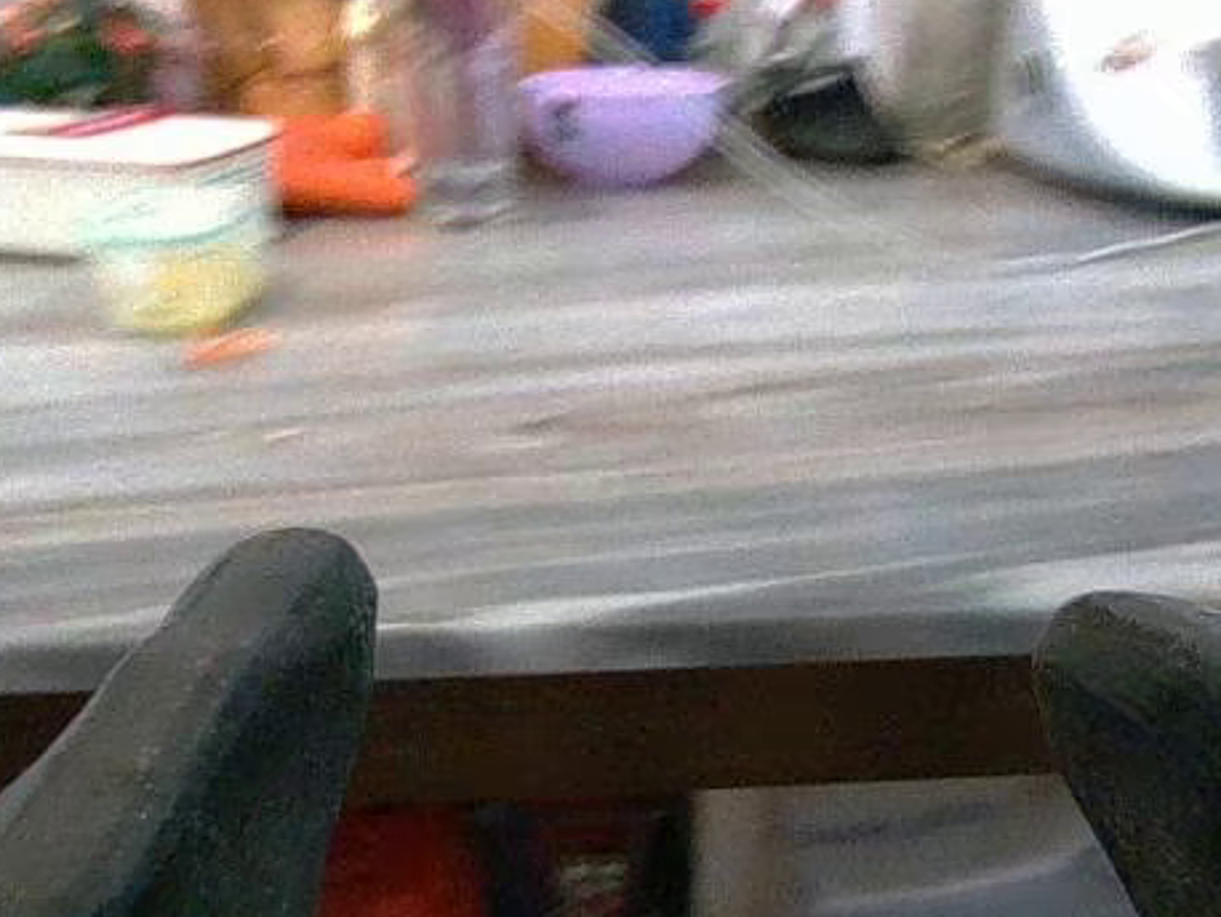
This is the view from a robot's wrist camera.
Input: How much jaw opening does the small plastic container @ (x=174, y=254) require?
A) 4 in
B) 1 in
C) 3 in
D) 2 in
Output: C
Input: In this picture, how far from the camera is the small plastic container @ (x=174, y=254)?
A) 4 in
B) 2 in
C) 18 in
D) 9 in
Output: C
